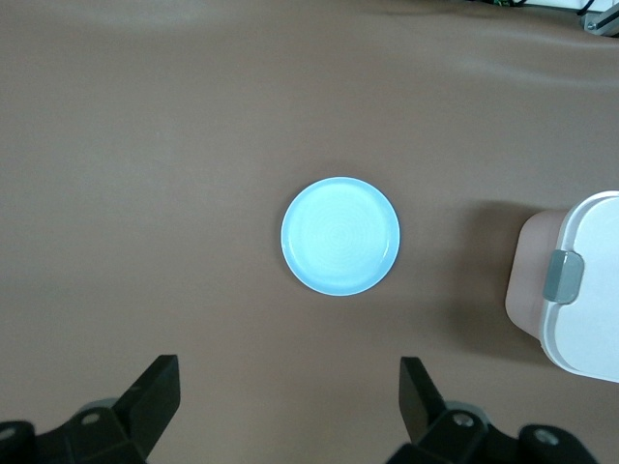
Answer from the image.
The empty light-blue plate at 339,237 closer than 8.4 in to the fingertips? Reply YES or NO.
NO
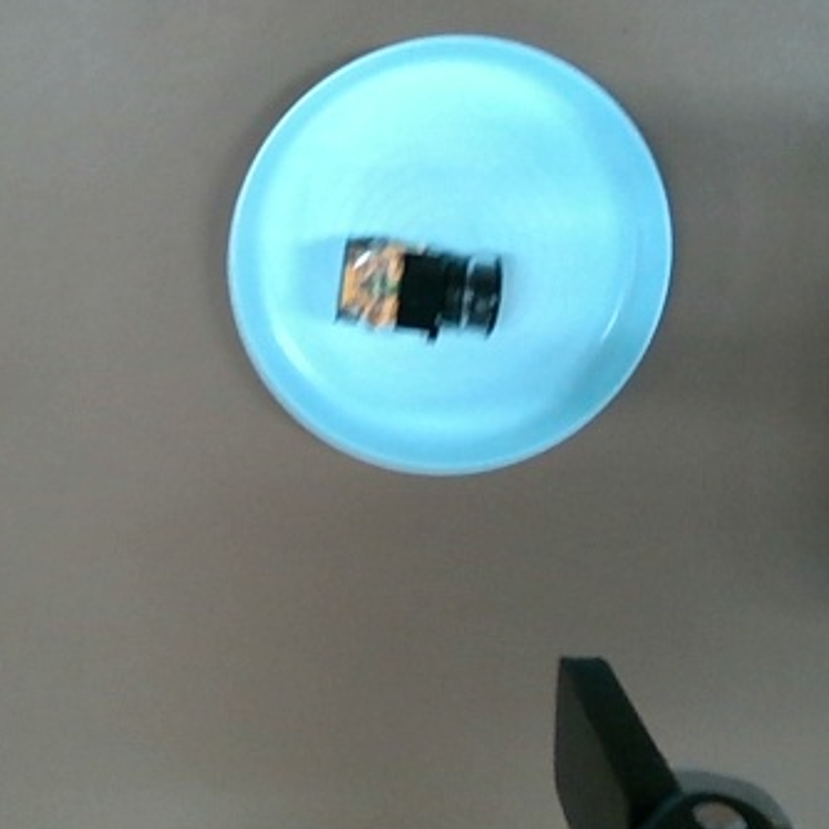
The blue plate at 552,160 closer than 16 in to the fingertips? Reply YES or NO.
YES
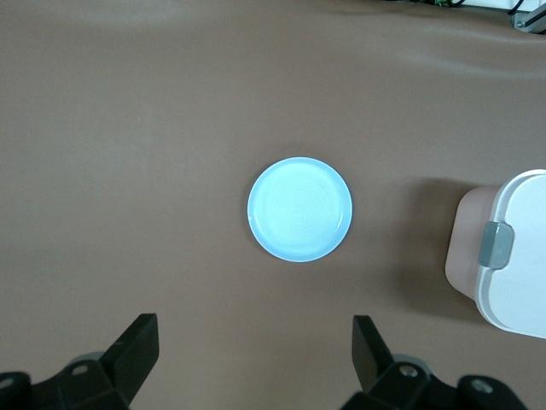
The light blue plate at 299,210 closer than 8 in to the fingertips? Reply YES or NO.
NO
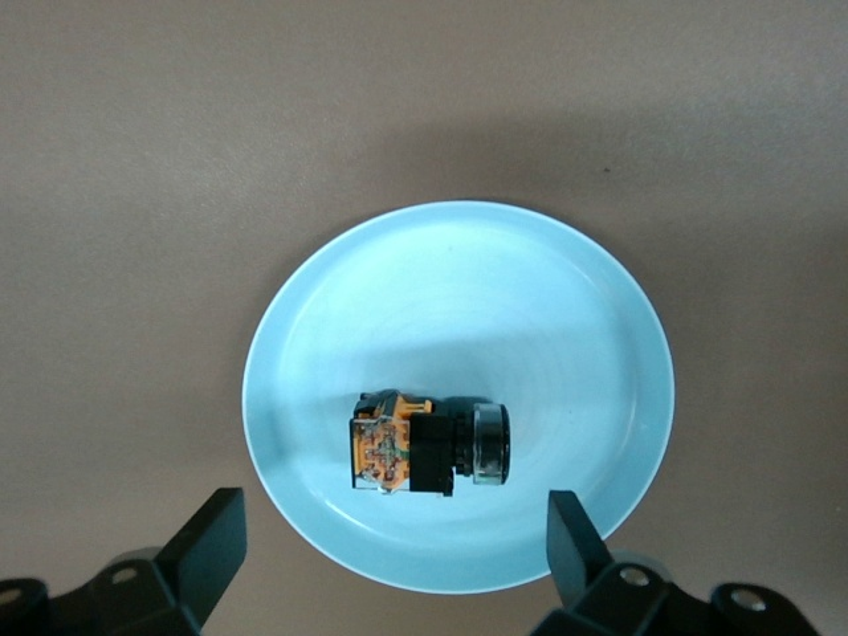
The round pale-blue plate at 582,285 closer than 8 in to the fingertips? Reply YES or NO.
YES
